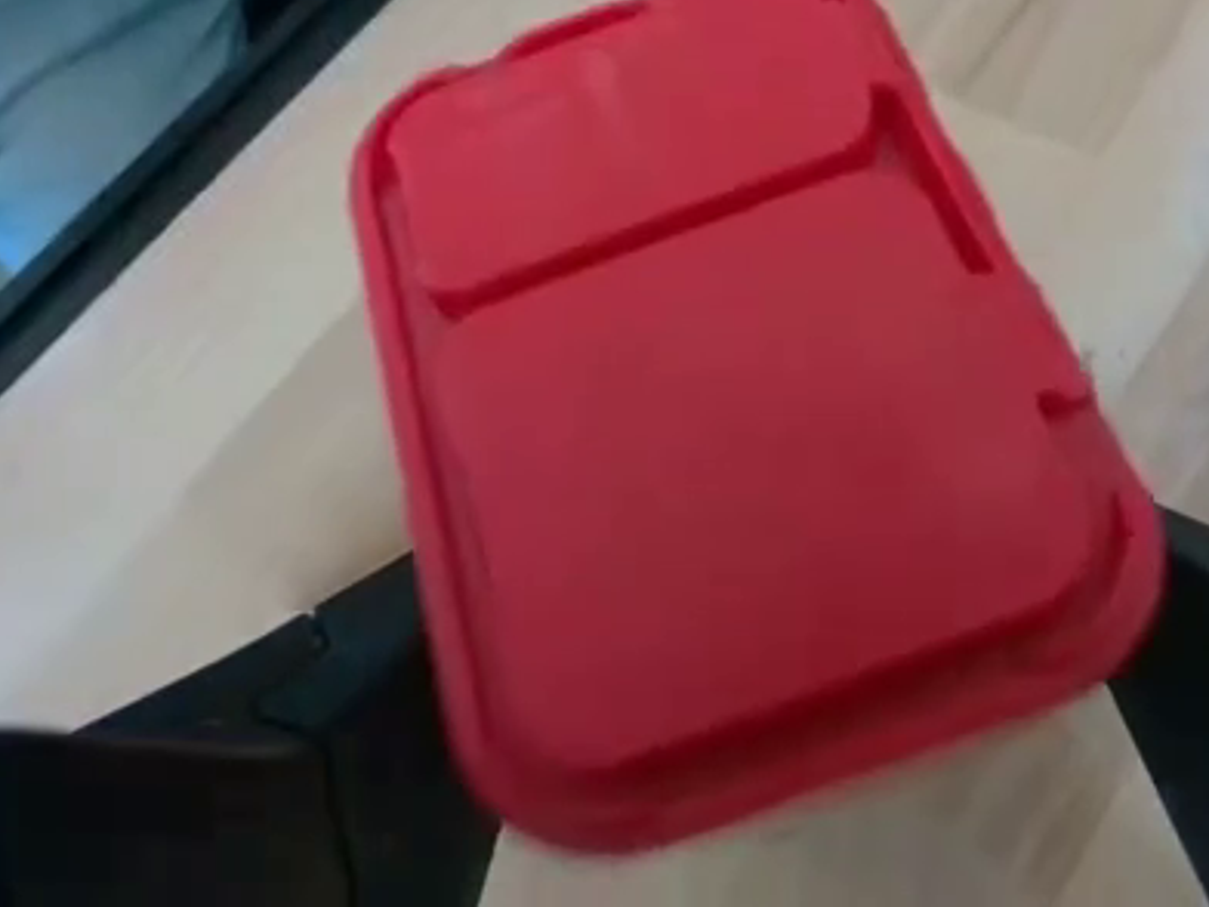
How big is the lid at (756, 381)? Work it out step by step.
True size ≈ 4.6 cm
Opposite edges: (411, 505), (1030, 284)
Apparent size = sqrt((1030 - 411)^2 + (505 - 284)^2) = 657 px
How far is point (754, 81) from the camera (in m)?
0.08
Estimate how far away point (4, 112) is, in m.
0.55
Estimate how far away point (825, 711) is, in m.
0.06
